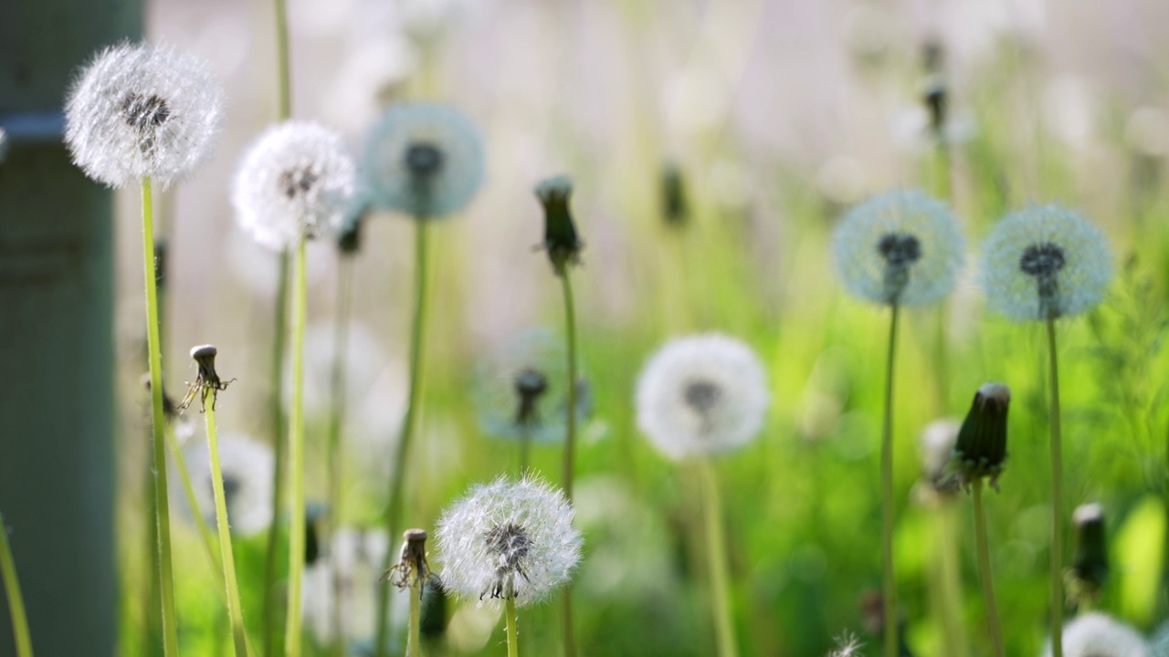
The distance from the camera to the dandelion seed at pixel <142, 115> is 50.9 cm.
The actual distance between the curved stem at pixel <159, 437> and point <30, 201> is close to 15.5 cm.
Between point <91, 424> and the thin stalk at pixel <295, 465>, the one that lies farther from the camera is point <91, 424>.
